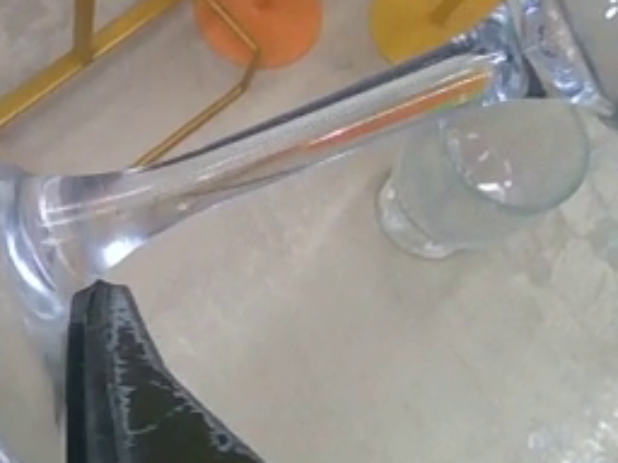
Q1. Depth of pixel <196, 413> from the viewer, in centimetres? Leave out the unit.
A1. 9.5

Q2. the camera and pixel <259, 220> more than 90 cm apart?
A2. Nope

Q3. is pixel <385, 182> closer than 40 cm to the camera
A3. Nope

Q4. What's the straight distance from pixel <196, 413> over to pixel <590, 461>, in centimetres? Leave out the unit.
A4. 50.3

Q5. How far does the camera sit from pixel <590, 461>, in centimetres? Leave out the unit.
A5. 56.9

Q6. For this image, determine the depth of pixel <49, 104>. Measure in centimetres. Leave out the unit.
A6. 54.6

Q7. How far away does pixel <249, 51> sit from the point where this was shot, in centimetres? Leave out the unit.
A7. 58.2

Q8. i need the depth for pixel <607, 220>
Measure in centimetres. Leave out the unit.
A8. 60.5

